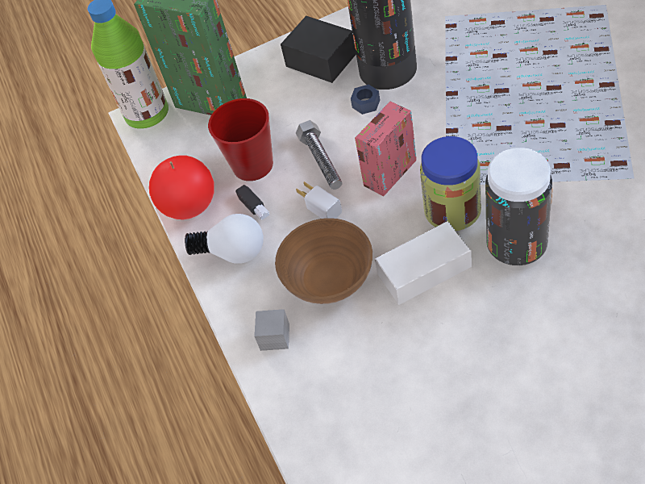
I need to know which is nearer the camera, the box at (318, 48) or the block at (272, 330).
Comparing the box at (318, 48) with the block at (272, 330), the nearer to the camera is the block.
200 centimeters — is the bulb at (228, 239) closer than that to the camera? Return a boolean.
true
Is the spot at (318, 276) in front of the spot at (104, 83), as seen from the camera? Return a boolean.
true
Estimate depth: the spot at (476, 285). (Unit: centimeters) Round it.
The camera is separated from the spot at (476, 285) by 98 centimeters.
